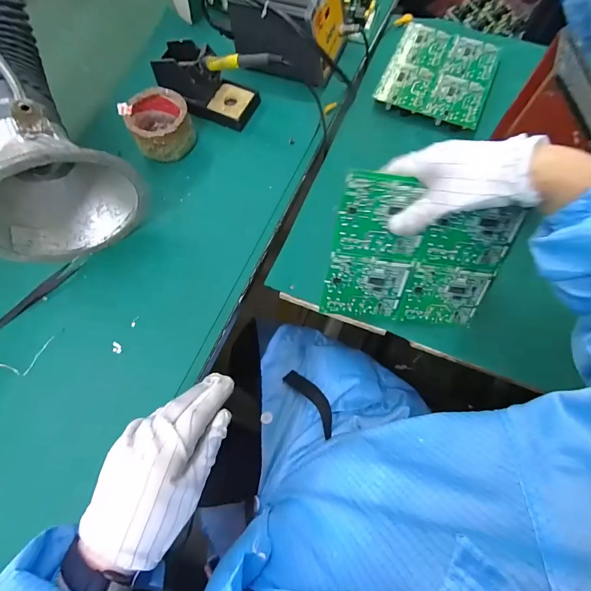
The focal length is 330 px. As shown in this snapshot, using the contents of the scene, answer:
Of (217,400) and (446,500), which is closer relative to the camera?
(446,500)

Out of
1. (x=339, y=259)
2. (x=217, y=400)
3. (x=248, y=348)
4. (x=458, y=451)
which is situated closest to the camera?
(x=458, y=451)

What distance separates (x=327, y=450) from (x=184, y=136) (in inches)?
17.73

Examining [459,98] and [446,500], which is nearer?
[446,500]

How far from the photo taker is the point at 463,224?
1.143ft

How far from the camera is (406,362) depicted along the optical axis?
99.8 centimetres

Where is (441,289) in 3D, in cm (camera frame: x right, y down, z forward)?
(17.2, -0.7, 39.2)

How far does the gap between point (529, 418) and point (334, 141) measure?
45.5 centimetres

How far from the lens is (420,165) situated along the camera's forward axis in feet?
1.016

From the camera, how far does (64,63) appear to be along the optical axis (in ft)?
1.797

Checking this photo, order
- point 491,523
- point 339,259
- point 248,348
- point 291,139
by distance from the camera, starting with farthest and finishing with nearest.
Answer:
point 248,348 > point 291,139 > point 339,259 > point 491,523

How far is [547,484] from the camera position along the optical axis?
201 millimetres

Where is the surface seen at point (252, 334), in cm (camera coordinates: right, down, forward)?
(-8.2, 7.4, 63.3)

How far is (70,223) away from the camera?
418mm

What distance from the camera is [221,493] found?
0.599m

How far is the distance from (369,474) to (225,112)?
1.686 feet

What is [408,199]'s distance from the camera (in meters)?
0.332

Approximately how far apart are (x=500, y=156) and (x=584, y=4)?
72.5cm

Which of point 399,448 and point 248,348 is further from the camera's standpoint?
point 248,348

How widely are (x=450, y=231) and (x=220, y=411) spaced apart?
0.293 meters

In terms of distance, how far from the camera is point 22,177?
39.4 centimetres

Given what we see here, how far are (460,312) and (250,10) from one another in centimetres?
50.8

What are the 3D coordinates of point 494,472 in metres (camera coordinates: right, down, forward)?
(0.133, 0.118, 0.223)
